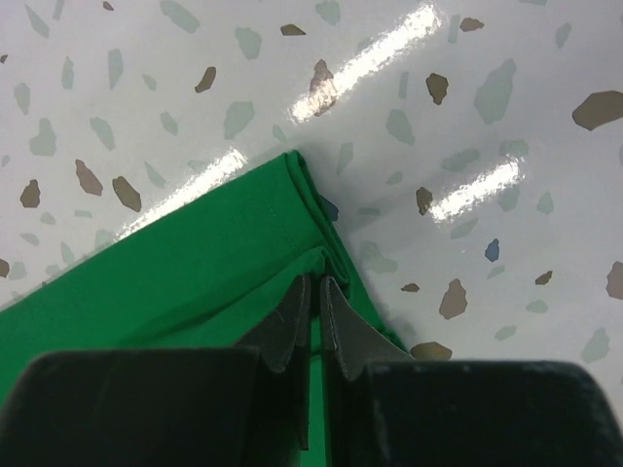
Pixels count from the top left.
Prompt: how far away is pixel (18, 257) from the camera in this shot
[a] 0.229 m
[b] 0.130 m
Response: a

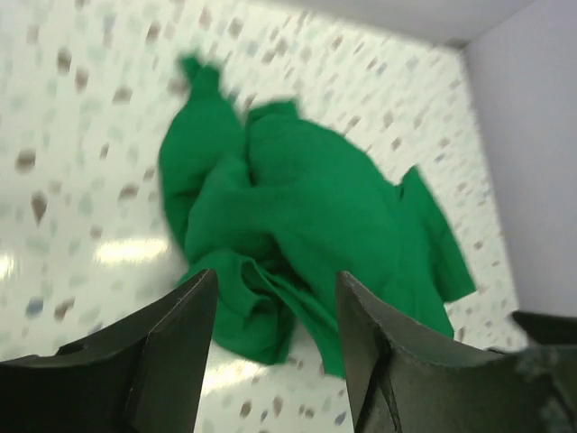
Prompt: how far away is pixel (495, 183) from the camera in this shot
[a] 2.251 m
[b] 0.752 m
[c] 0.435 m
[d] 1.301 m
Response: b

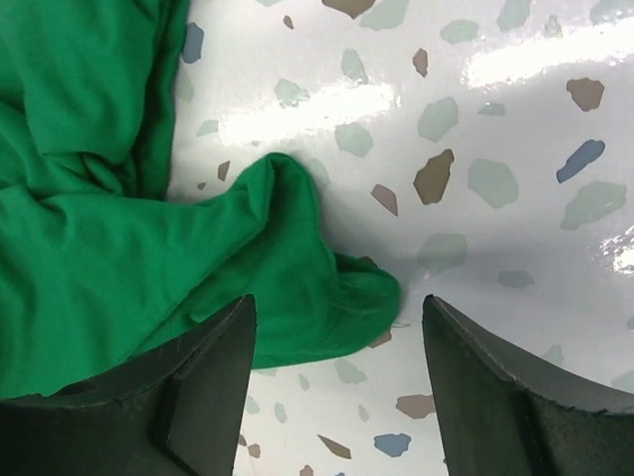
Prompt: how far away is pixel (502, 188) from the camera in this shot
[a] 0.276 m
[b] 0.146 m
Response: b

